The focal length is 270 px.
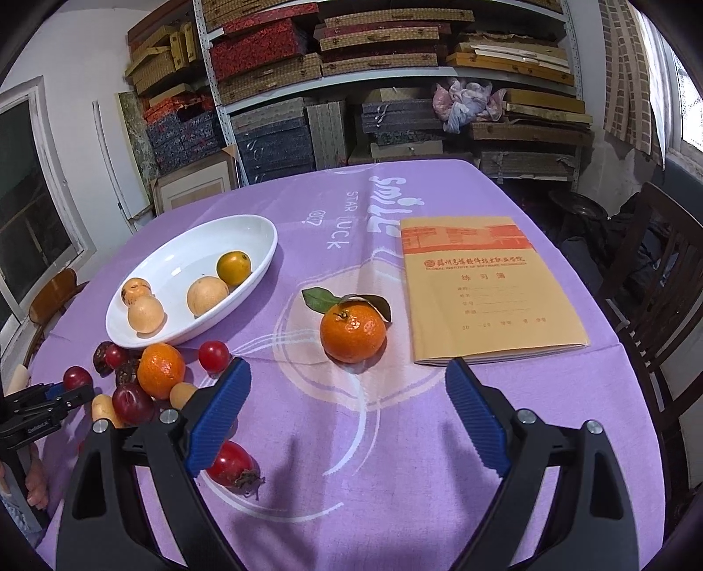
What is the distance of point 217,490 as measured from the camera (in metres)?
0.126

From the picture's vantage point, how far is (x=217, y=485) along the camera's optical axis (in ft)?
0.422

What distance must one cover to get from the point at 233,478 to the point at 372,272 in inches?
8.47

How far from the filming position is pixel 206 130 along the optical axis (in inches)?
46.55

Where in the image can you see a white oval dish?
(131,338)

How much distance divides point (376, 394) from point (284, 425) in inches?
2.62

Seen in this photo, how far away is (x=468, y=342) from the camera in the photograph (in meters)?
0.179

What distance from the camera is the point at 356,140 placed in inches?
51.37

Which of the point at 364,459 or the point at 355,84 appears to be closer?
the point at 364,459

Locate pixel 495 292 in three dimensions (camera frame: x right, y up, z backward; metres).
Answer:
(0.131, -0.003, -0.214)

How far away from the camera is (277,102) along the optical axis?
109.9 cm

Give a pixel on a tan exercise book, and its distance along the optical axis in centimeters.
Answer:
[478,286], 22.4 centimeters

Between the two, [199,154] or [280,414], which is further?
[199,154]

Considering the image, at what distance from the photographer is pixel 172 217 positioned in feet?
2.079

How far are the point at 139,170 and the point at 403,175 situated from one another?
1.641m

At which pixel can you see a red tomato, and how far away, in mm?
[231,463], 120 mm

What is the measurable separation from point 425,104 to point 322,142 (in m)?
0.545

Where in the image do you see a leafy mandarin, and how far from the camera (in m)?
(352, 331), 0.177 m

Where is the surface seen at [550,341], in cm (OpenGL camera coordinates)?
(15.5, -4.0, -16.1)

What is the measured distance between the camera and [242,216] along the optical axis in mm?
372

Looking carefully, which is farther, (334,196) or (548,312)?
(334,196)
